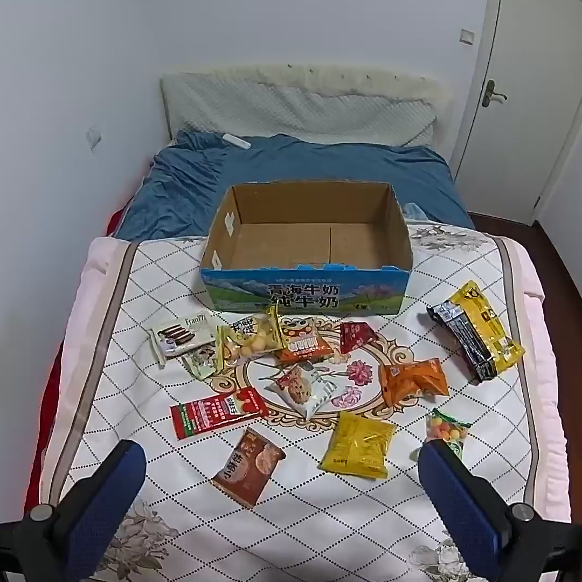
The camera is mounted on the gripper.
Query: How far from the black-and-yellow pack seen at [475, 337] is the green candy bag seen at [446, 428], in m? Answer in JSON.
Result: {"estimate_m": 0.164}
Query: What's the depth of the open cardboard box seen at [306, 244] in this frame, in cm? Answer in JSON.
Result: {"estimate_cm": 62.2}
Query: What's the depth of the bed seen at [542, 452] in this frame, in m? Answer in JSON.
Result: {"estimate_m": 0.409}
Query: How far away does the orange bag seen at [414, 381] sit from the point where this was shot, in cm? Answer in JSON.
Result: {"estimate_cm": 47.9}
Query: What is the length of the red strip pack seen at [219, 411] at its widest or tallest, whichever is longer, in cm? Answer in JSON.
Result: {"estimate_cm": 12.9}
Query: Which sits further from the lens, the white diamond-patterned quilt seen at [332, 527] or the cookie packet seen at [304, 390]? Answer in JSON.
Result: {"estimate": "cookie packet"}
